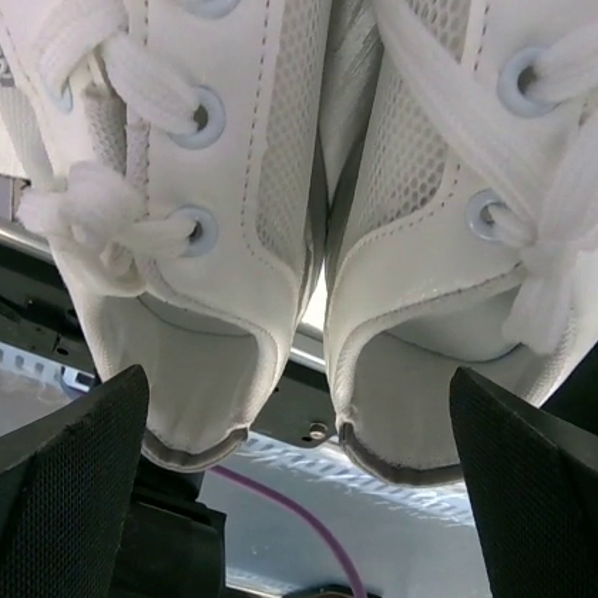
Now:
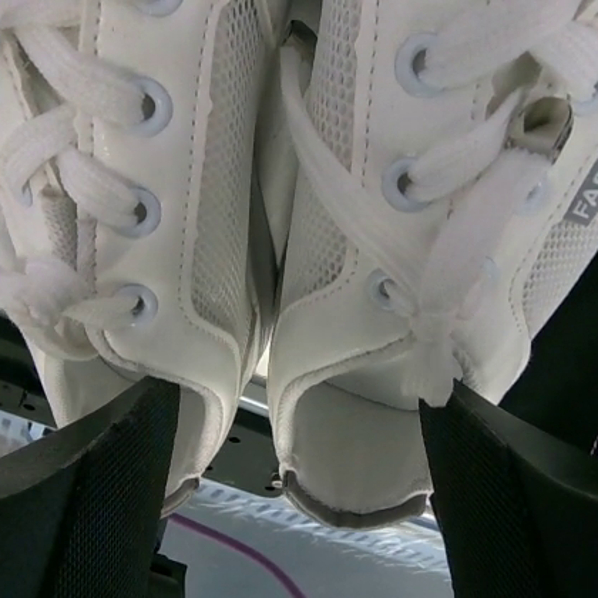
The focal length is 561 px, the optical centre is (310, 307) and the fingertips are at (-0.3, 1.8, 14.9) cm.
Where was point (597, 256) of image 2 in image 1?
out of view
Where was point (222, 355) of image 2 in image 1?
[282, 293]
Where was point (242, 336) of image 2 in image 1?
[299, 276]
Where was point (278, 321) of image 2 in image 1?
[346, 256]
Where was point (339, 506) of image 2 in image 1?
[397, 461]
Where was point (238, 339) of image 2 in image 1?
[297, 277]
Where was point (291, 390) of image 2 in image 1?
[360, 336]
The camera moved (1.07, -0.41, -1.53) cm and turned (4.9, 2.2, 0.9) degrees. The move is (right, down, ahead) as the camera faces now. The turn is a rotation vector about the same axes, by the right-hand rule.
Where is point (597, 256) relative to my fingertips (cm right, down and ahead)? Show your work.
Match in image 1: out of view, so can't triangulate
Depth by eye ~ 15.1 cm
Right of the camera = (x - centre x) * depth / focal length = (597 - 310) * 15.1 / 561 = 7.7 cm
Down from the camera = (y - centre y) * depth / focal length = (256 - 307) * 15.1 / 561 = -1.4 cm
Offset = (right, down, depth) - fingertips = (7.7, -1.4, 15.1) - (-0.3, 1.8, 14.9) = (8.0, -3.2, 0.2) cm
Would closing now pinch that exact spot? no
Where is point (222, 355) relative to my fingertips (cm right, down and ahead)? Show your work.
Match in image 1: (282, 293)
Lens distortion: small
Without the rotation = (282, 293) rotated by (-4.9, -2.2, -0.9) degrees = (260, 342)
Shift in x = 260 - 222 = 38 px
Pixels from centre = 260 - 310 = -50 px
Depth = (focal length * move right - pixels from centre * move ahead) / shift = (561 * 1.07 - (-50) * (-1.53)) / 38 = (600.27 - 76.5) / 38 = 523.77 / 38 = 13.8 cm
Right of the camera = (x - centre x) * depth / focal length = (222 - 310) * 13.8 / 561 = -2.2 cm
Down from the camera = (y - centre y) * depth / focal length = (355 - 307) * 13.8 / 561 = 1.2 cm
Offset = (right, down, depth) - fingertips = (-2.2, 1.2, 13.8) - (-0.3, 1.8, 14.9) = (-1.9, -0.6, -1.1) cm
Would closing now pinch that exact spot? maybe
